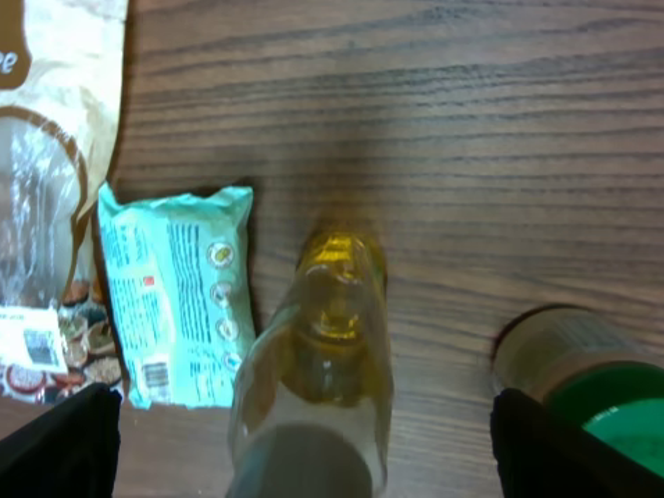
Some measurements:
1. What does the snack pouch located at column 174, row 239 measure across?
7.0 cm.
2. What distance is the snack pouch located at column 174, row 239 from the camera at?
21.0 cm.
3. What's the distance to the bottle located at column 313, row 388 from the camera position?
10.6 cm.
